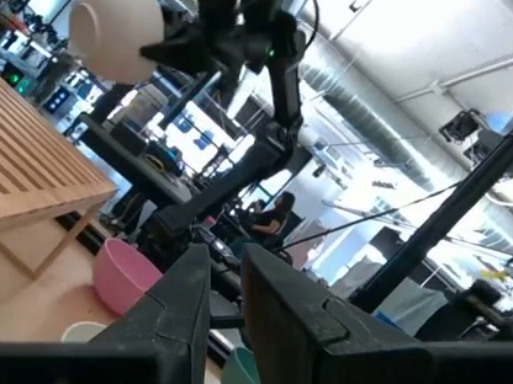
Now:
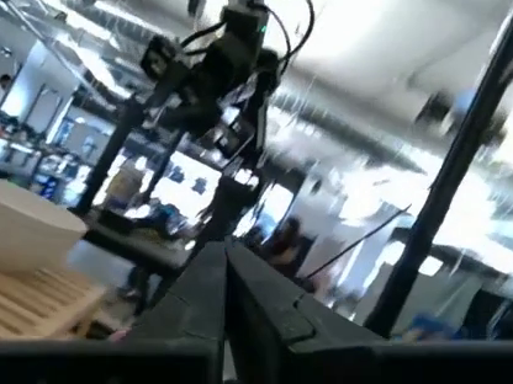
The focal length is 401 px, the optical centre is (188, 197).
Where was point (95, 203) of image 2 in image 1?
[110, 117]
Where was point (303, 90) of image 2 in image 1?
[339, 70]
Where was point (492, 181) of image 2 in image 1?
[494, 207]
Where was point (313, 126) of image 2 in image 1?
[336, 109]
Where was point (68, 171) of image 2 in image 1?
[80, 87]
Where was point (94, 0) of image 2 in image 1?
out of view
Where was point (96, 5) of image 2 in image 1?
out of view
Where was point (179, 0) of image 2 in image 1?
out of view
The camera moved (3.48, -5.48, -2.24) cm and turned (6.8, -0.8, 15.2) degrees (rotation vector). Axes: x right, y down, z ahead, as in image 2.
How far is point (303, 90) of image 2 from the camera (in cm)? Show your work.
Same point in image 1: (339, 70)
Lens distortion: small
With the camera's turn undone = (339, 70) rotated by (-6.8, 0.8, -15.2) degrees = (309, 85)
Disparity in x = 309 - 303 = 6 px, too small to triangulate
Depth ~ 407.6 cm
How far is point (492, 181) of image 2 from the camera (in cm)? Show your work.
Same point in image 1: (494, 207)
Lens distortion: small
With the camera's turn undone = (494, 207) rotated by (-6.8, 0.8, -15.2) degrees = (500, 172)
Disparity in y = 172 - 181 = -9 px, too small to triangulate
Depth ~ 371.7 cm
